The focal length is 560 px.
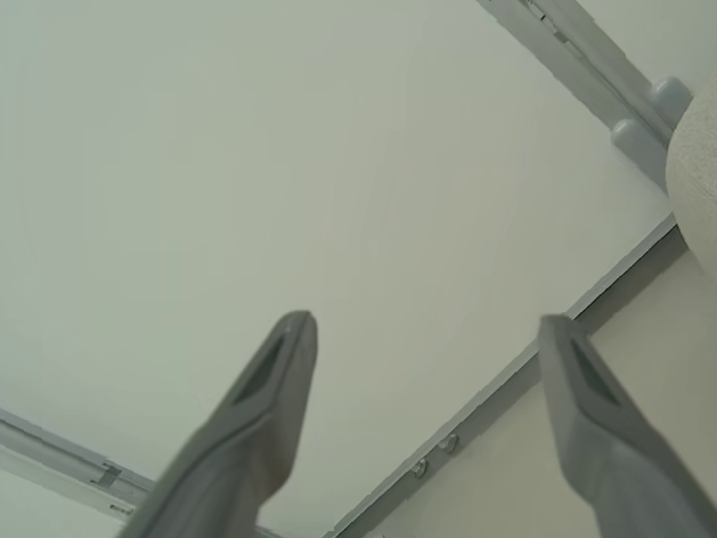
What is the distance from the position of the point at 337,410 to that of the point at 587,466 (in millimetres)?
889

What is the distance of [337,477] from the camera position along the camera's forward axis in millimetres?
1014

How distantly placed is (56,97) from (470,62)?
1.694 ft

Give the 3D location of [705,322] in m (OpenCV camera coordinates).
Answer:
(0.454, 0.070, 0.693)

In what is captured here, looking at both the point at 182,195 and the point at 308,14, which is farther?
the point at 182,195

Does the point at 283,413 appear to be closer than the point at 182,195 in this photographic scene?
Yes

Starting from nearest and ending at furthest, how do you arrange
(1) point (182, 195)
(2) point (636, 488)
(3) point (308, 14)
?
(2) point (636, 488), (3) point (308, 14), (1) point (182, 195)

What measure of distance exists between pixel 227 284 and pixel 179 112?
0.25 metres

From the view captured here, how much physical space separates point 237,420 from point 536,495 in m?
0.81

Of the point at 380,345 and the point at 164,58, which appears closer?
the point at 164,58

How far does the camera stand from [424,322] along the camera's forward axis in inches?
33.74

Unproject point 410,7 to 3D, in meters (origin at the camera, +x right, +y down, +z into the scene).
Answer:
(0.063, -0.310, 0.664)

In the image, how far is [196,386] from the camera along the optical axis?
0.93 metres

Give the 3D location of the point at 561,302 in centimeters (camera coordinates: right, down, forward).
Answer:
(30.8, 5.1, 82.5)

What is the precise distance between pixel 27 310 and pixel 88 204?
21.0cm

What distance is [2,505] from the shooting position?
2.664ft

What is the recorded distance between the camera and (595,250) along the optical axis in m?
0.79

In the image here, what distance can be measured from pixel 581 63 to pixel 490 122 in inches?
5.18

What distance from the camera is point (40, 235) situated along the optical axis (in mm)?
810

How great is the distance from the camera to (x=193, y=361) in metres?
0.91

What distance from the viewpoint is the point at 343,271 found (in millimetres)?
825

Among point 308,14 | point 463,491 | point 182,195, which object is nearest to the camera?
point 308,14

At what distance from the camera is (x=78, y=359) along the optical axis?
90.6 cm
